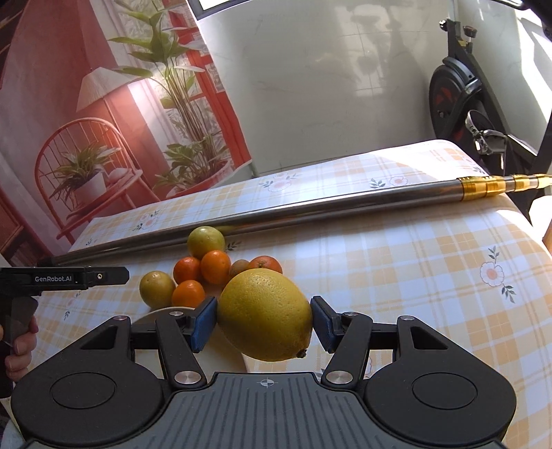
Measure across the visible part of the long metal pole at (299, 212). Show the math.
True span ≈ 2.6 cm
Endpoints: (298, 202), (302, 224)
Span in pixels = sqrt((302 - 298)^2 + (224 - 202)^2) = 22 px
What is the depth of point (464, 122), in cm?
67.6
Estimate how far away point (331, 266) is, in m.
0.259
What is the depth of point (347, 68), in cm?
100.1
